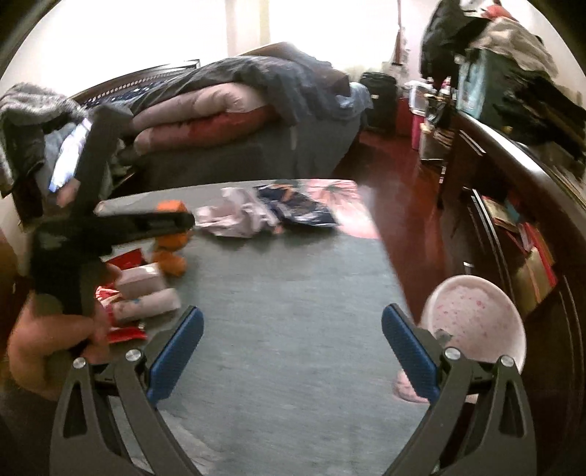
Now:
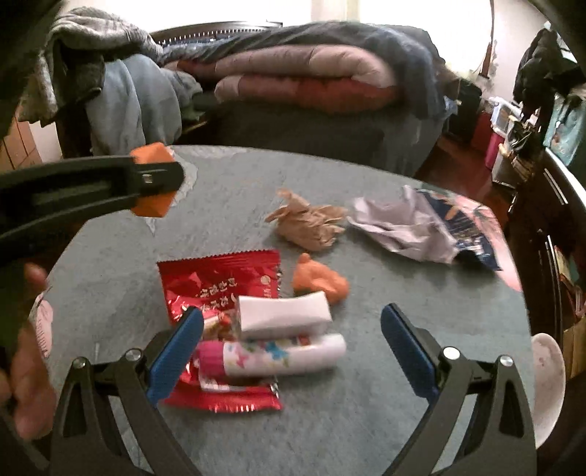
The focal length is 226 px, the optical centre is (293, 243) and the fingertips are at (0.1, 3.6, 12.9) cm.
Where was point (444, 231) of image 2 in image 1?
[252, 210]
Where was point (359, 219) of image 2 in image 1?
[201, 221]
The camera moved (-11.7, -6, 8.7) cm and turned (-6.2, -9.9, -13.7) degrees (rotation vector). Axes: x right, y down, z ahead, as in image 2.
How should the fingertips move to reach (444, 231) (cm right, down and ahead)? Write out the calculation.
Match in image 1: (252, 210)
Lens distortion: too large to triangulate
Estimated depth: about 16.1 cm
Right of the camera: about 12.8 cm
Down from the camera: about -1.0 cm
Offset = (right, down, depth) - fingertips = (12.8, -1.0, 16.1) - (0.1, 3.6, 12.9) = (12.7, -4.6, 3.2) cm
If I closed now, would that point be between the fingertips? no
